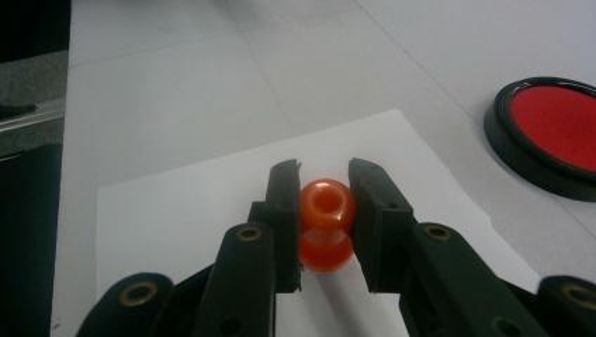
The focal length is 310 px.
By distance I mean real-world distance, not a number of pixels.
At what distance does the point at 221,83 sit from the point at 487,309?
164 millimetres

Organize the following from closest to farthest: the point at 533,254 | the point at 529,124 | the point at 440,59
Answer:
1. the point at 533,254
2. the point at 529,124
3. the point at 440,59

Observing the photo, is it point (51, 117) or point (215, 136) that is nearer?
point (215, 136)

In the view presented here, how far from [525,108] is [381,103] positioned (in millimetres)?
68

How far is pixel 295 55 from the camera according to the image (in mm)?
190

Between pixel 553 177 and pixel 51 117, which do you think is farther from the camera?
pixel 51 117

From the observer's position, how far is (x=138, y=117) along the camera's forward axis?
0.520 ft

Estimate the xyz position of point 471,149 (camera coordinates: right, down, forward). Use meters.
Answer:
(0.085, -0.009, 0.148)

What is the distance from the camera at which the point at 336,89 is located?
0.566ft

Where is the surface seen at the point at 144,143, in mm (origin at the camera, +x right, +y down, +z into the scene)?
(-75, -12, 148)

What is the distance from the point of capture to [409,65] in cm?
18.6

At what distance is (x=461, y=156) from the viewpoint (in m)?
0.146

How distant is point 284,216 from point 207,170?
0.081 metres

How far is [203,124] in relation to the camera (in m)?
0.156

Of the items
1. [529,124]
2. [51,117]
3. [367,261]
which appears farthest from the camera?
[51,117]

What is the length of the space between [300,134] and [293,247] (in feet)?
0.297

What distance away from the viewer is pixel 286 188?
0.078 metres

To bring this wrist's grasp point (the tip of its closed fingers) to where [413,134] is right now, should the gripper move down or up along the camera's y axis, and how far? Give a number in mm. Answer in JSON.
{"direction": "up", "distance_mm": 24}

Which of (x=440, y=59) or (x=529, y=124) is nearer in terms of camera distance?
(x=529, y=124)

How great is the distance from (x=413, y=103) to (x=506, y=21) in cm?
12.0

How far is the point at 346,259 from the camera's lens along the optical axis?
92 mm

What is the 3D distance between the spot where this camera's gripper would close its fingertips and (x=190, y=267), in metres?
0.058

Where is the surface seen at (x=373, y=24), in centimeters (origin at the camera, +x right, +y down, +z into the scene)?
(5.3, -10.0, 21.2)

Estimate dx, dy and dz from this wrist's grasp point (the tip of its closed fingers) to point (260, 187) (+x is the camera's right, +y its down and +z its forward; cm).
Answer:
(-2.5, 0.2, 2.2)

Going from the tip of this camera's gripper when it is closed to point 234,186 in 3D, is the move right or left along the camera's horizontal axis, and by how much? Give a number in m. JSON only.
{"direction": "left", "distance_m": 0.037}

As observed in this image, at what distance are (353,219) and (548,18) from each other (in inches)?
9.71

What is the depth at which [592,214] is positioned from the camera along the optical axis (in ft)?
0.421
